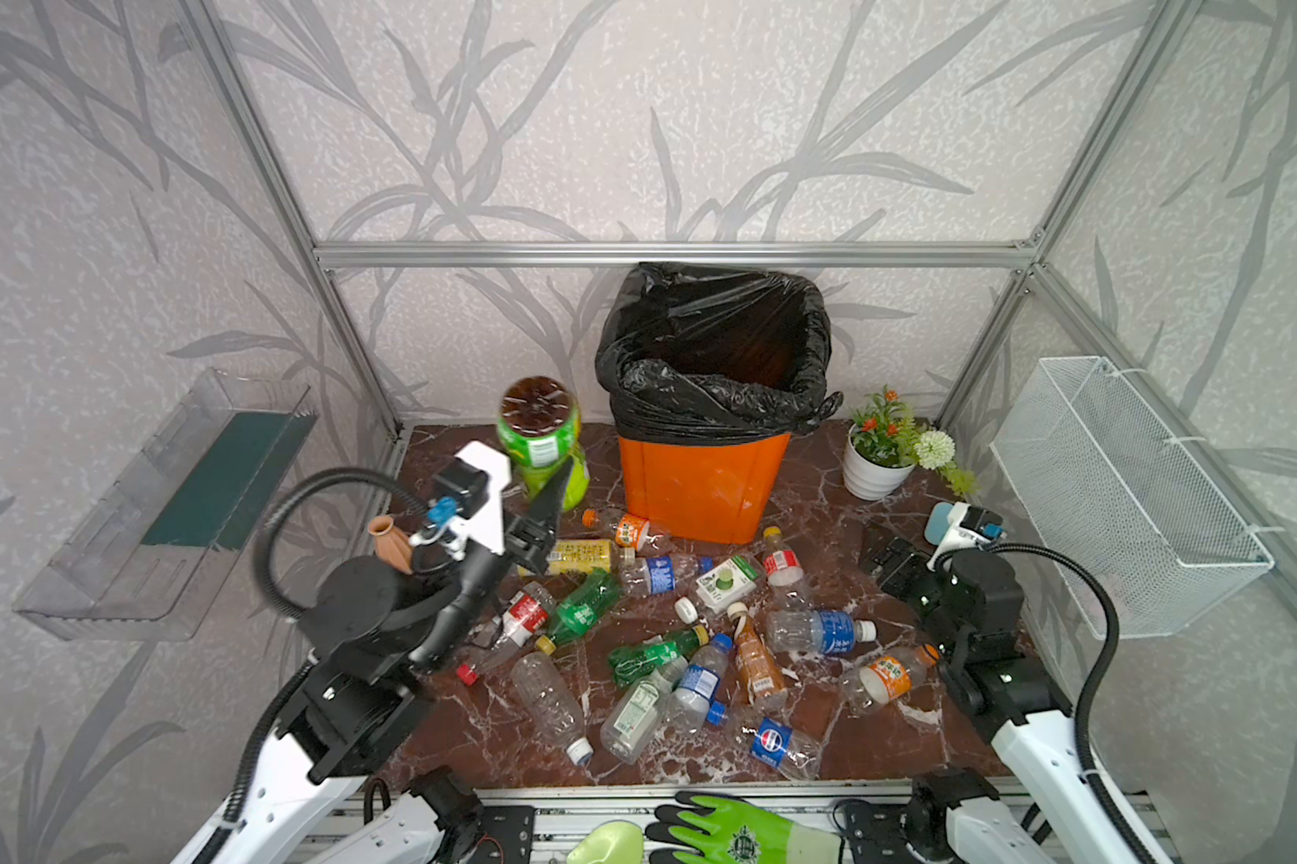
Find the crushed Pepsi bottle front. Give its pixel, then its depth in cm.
(782, 747), 77.4 cm
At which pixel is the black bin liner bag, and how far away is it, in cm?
(686, 353), 102.7 cm
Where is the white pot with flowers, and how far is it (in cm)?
(885, 441), 100.5 cm
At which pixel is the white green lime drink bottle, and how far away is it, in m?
(734, 577), 0.956 m
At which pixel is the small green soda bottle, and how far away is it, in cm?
(623, 664), 83.7 cm
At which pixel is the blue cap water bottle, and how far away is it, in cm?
(688, 703), 81.8 cm
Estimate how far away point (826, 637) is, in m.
0.875
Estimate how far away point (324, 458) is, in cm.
103.5
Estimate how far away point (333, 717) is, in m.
0.420
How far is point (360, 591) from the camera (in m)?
0.381
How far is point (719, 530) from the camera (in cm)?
102.4
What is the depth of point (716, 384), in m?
0.729
